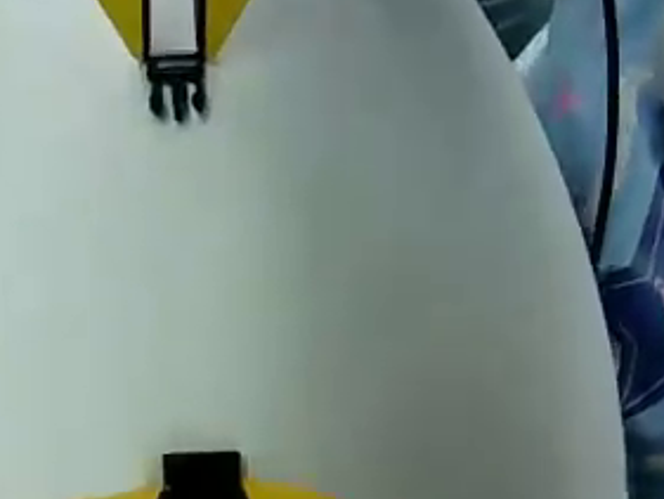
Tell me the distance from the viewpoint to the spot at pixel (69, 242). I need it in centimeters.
Around 13.5 cm.
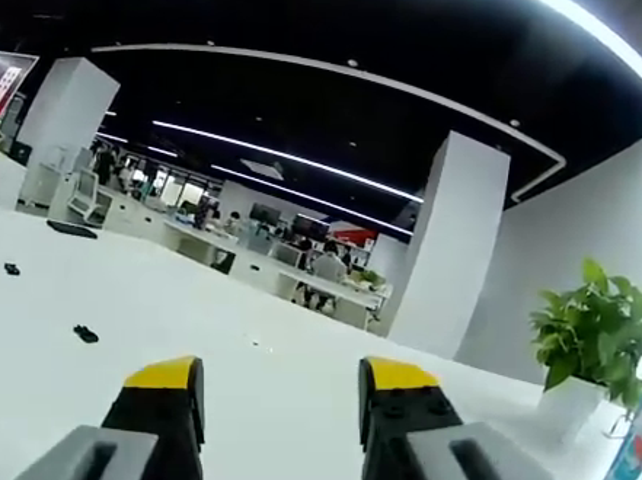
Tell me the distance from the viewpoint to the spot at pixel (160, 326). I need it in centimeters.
Around 38.7 cm.
